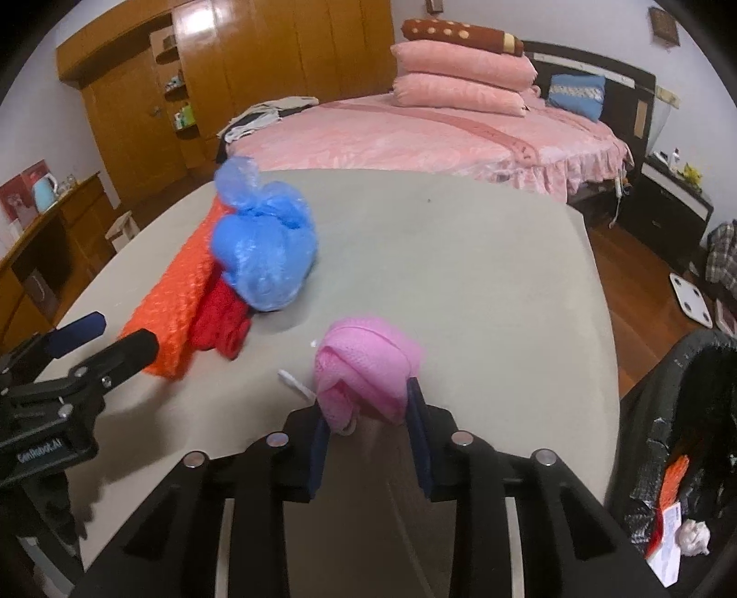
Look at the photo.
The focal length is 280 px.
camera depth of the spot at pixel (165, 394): 14 cm
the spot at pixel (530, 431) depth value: 11 cm
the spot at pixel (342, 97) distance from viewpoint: 249 cm
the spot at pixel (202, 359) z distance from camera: 16 cm
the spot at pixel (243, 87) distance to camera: 192 cm
